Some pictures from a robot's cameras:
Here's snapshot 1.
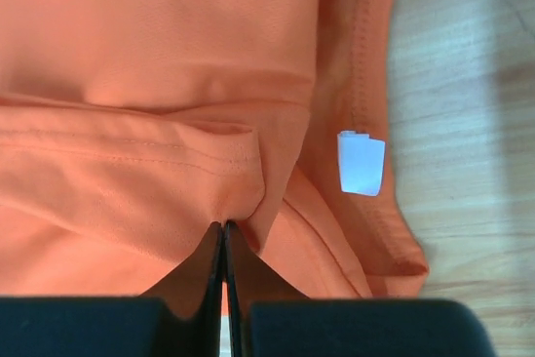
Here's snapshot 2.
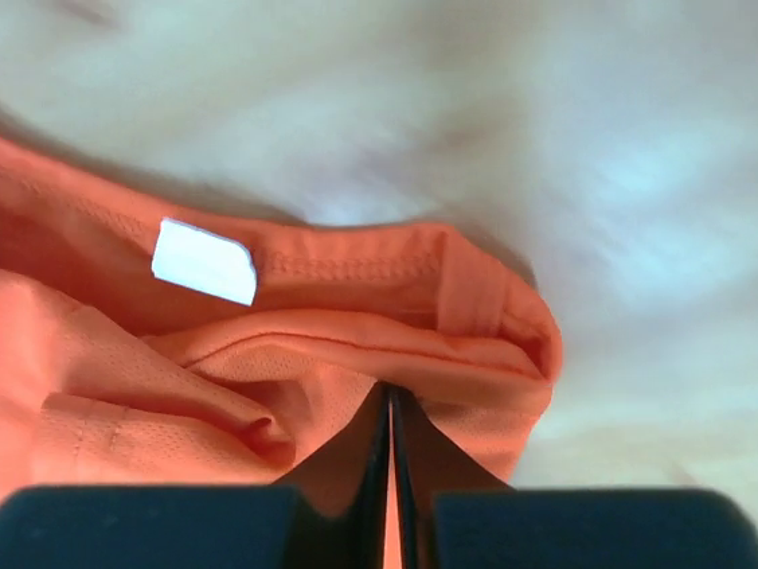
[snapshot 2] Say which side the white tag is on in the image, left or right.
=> Left
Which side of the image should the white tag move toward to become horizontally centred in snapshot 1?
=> Left
